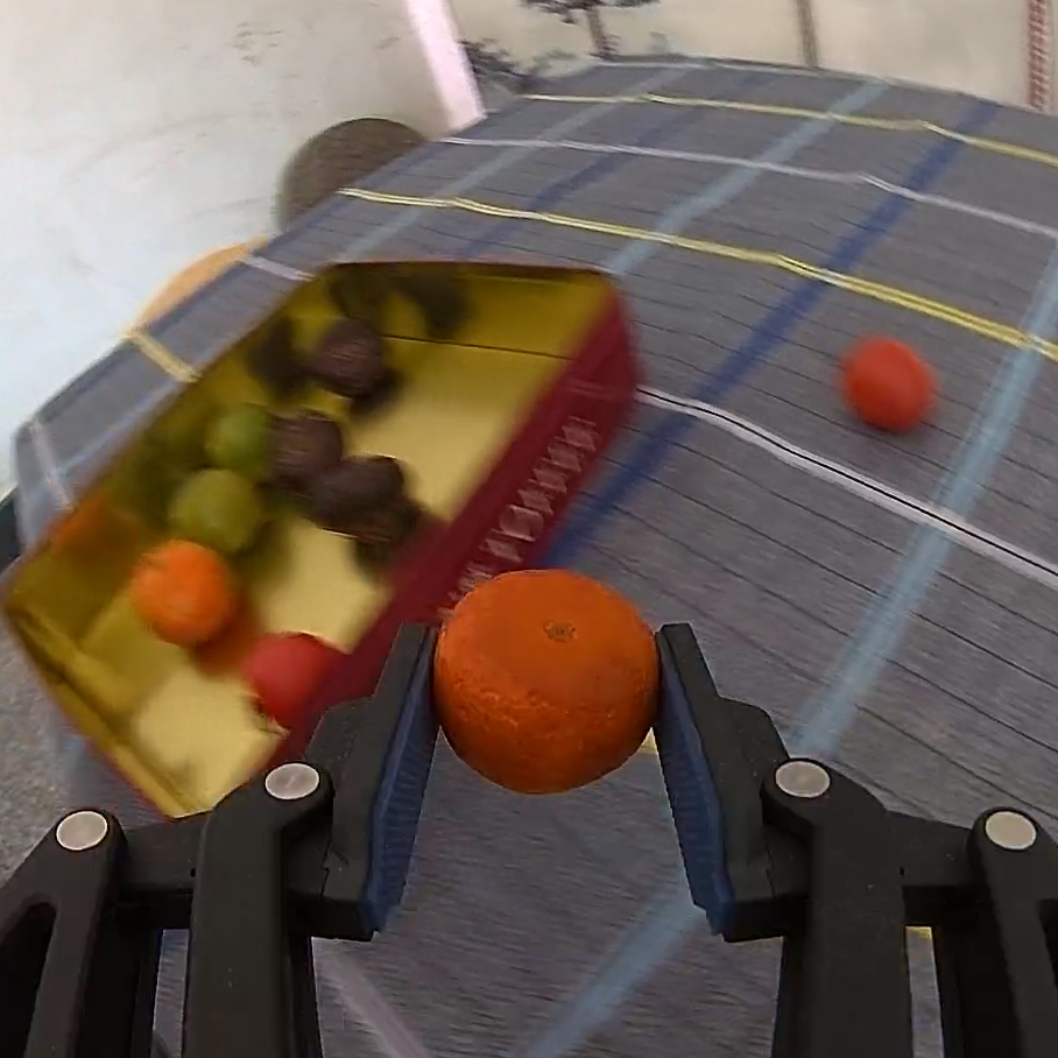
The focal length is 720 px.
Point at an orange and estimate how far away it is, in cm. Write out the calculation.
Position in the image: (544, 670)
Endpoints: (434, 681), (657, 681)
Size in the image = 657 − 434 = 223 px
True size ≈ 3.4 cm
Distance from the camera = focal length × true size / size in the image = 720 × 3.4 / 223 = 11.0 cm
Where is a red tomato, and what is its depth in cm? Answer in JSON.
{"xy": [286, 665], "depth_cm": 20.2}
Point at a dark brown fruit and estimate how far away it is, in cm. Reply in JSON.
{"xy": [304, 439], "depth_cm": 28.5}
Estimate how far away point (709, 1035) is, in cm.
12.2
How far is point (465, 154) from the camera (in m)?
0.576
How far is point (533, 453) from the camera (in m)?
0.225
